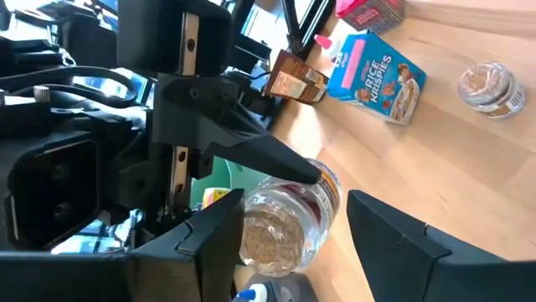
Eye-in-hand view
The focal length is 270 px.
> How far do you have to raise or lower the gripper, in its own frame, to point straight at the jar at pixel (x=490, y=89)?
0.027 meters up
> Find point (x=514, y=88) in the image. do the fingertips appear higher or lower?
lower
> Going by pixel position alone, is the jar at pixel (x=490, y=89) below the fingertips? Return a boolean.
false
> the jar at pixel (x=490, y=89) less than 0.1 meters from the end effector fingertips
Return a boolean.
false
